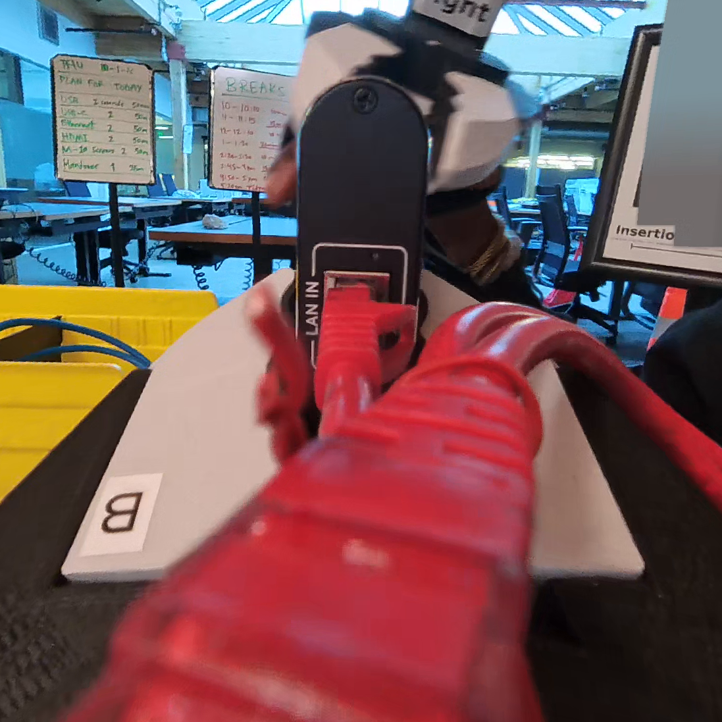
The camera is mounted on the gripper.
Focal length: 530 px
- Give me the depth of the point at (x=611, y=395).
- Approximately 9.5 centimeters.
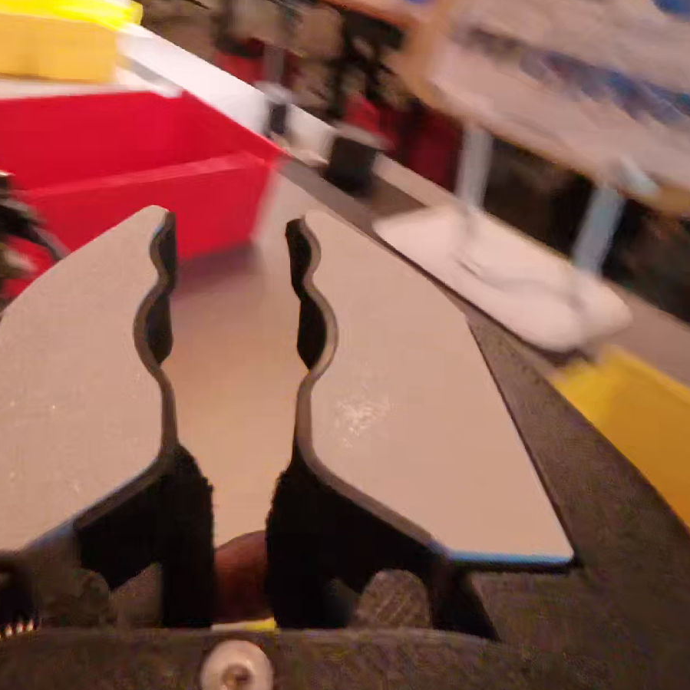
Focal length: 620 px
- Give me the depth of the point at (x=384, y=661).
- Approximately 5.7 centimeters.
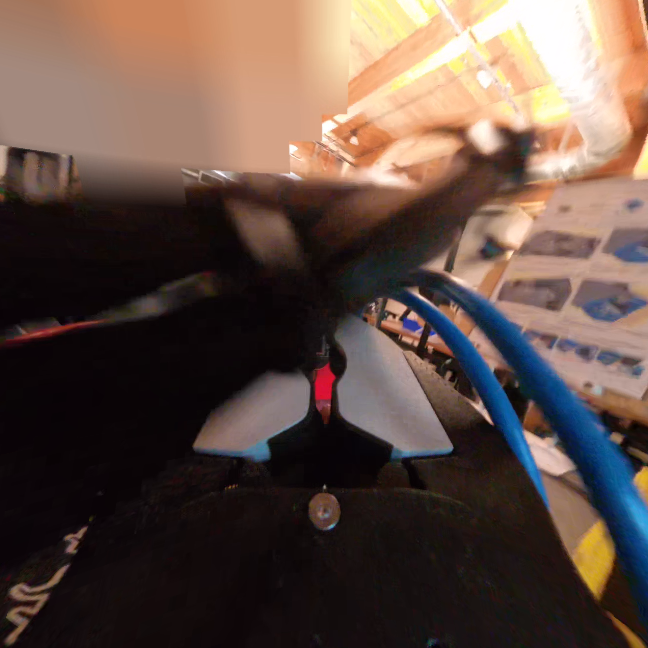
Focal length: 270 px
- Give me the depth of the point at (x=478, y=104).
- Approximately 323.3 centimeters.
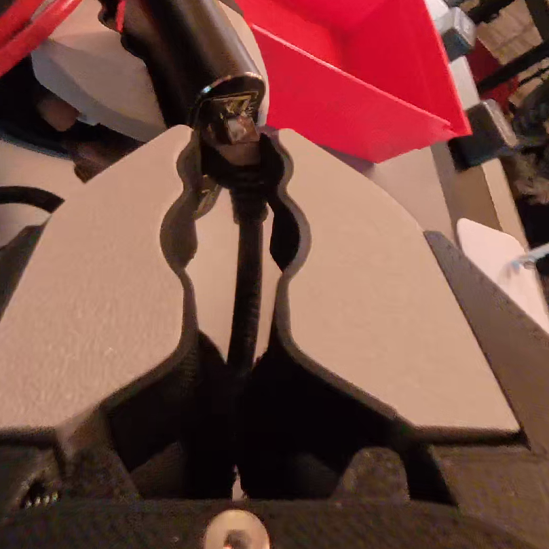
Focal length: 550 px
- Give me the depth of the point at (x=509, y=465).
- Approximately 6.8 centimeters.
